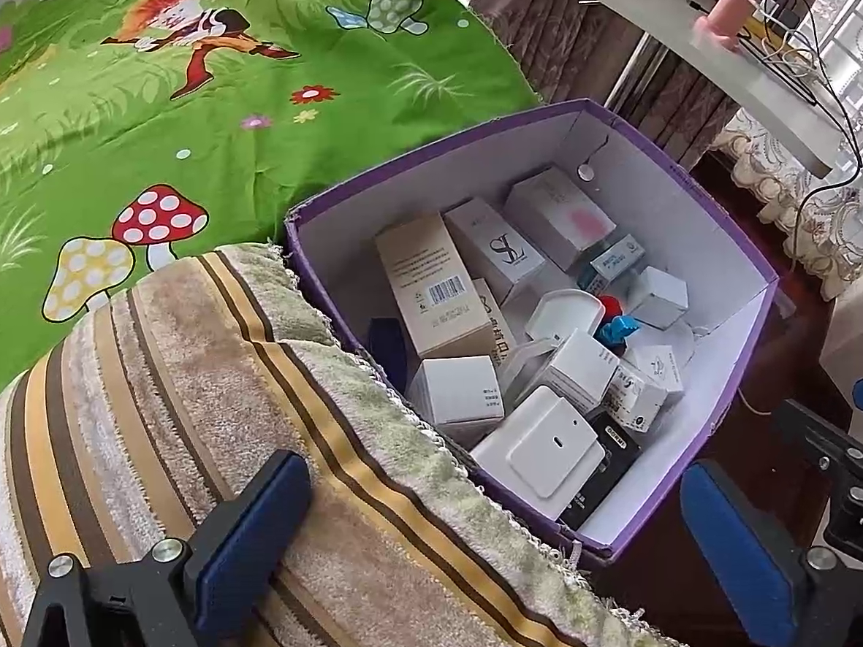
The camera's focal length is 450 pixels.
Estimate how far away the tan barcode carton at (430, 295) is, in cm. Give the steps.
Real size ≈ 4.9 cm
Edge pixels: (399, 308), (470, 279)
Apparent size = sqrt((470 - 399)^2 + (308 - 279)^2) = 77 px
Distance from the camera = focal length * real size / apparent size = 450 * 4.9 / 77 = 28.6 cm
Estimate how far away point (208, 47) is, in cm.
29.0
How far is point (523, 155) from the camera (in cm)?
38.3
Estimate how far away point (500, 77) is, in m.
0.351
